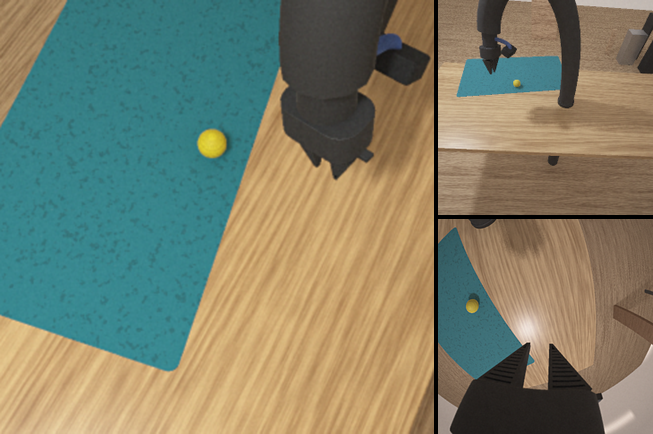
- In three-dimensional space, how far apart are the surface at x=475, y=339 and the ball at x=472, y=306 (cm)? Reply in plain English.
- The distance of the surface at x=475, y=339 from the ball at x=472, y=306 is about 14.8 centimetres.
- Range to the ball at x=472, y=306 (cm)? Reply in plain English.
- The range from the camera to the ball at x=472, y=306 is 23.4 centimetres.
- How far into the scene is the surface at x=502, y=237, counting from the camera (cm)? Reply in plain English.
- The surface at x=502, y=237 has a depth from the camera of 19.6 centimetres.
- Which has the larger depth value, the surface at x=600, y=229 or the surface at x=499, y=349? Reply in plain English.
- Of the surface at x=600, y=229 and the surface at x=499, y=349, the camera is farther from the surface at x=600, y=229.
